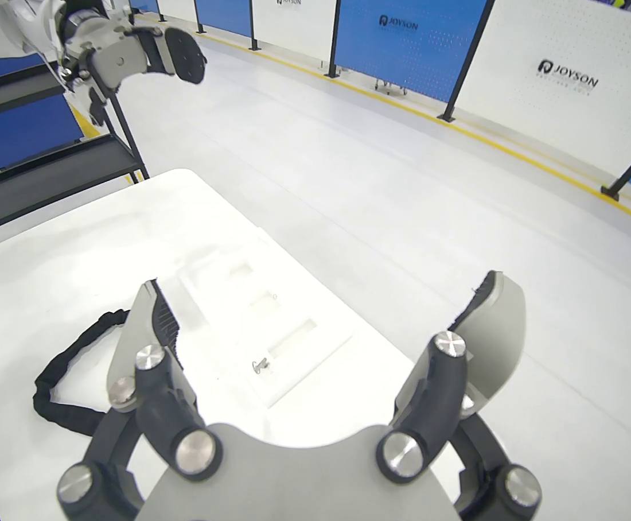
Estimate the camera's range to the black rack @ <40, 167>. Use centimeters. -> 107.8 cm
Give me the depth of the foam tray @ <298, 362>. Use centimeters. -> 43.3 cm
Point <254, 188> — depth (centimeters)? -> 167.2 cm
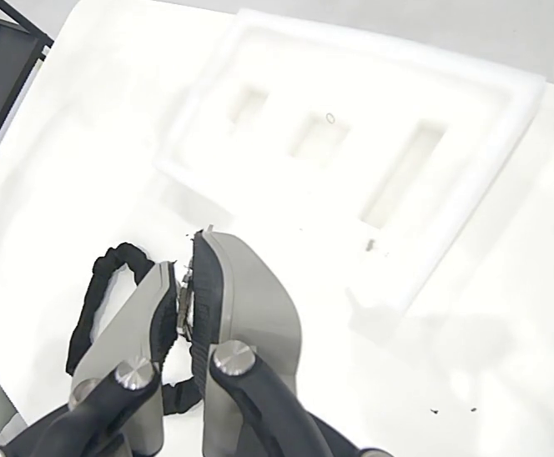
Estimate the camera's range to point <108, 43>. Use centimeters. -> 58.7 cm
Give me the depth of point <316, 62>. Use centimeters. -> 40.8 cm
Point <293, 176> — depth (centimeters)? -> 39.1 cm
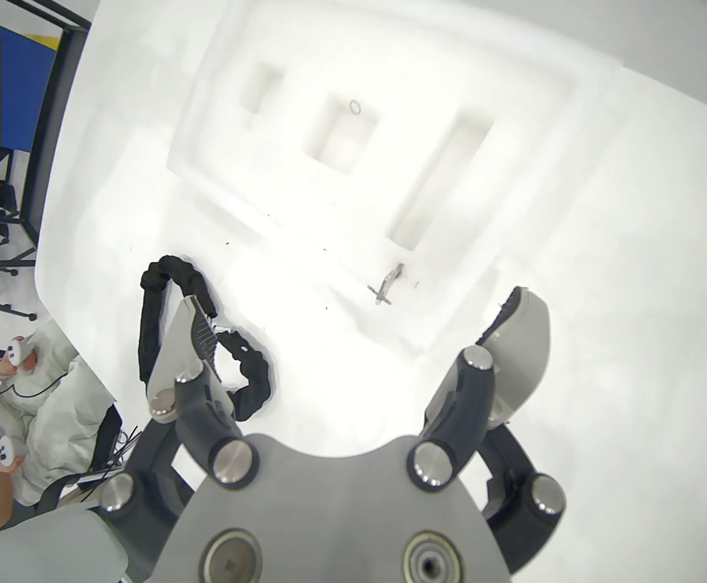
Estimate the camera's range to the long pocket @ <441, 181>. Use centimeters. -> 17.9 cm
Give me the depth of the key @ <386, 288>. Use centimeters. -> 19.4 cm
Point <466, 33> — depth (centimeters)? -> 15.8 cm
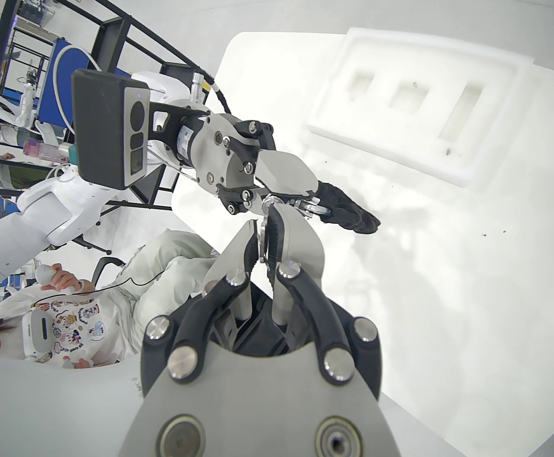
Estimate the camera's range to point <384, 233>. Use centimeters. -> 37.2 cm
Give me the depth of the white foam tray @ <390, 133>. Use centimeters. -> 34.5 cm
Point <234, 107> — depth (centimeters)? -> 57.7 cm
